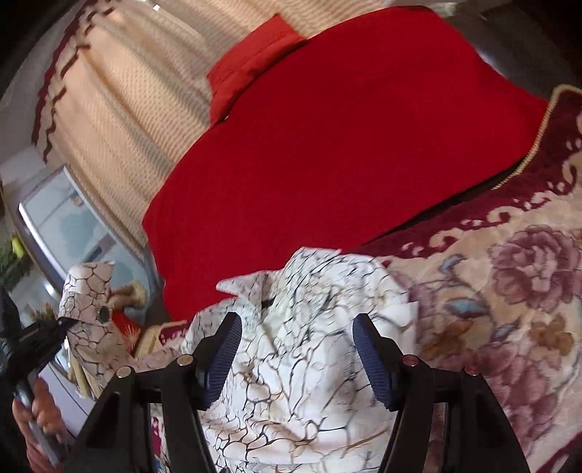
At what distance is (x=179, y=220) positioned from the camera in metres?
0.630

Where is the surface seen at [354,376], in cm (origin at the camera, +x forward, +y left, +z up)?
(17.6, -5.4, -11.1)

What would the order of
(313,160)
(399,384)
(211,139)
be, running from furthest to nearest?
(211,139) → (313,160) → (399,384)

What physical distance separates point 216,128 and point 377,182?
439 millimetres

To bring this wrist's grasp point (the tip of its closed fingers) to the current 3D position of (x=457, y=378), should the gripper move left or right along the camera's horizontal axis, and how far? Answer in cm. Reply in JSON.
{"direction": "right", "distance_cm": 6.4}

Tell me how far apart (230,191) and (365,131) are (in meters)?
0.328

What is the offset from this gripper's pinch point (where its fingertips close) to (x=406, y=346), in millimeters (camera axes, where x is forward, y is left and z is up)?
(39, -99, -45)

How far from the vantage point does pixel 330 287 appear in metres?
0.292

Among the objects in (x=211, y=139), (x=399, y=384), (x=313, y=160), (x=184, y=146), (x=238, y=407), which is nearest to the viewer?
(x=399, y=384)

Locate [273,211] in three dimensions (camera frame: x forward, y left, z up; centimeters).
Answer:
(44.0, 4.2, 8.7)

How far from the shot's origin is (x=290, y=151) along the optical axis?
40.4 centimetres

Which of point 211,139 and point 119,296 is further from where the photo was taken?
point 119,296

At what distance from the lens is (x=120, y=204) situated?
3.120 ft

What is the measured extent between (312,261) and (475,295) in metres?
0.244

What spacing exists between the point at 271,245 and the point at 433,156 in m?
0.338

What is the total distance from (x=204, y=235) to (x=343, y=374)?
1.654ft

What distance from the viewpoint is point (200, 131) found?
702mm

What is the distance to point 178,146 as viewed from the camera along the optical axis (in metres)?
0.745

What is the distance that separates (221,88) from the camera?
46.2 centimetres

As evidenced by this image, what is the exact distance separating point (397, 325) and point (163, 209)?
783 mm

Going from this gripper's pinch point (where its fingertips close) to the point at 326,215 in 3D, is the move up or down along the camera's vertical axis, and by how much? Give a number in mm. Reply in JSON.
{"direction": "up", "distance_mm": 104}

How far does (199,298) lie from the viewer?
59.9cm

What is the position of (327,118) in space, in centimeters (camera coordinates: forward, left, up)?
(35.1, -6.1, 25.0)

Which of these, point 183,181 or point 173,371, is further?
point 183,181

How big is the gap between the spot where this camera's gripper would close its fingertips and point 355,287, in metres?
0.163

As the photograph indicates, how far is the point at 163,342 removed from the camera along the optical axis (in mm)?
676

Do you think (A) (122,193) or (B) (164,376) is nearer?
(B) (164,376)
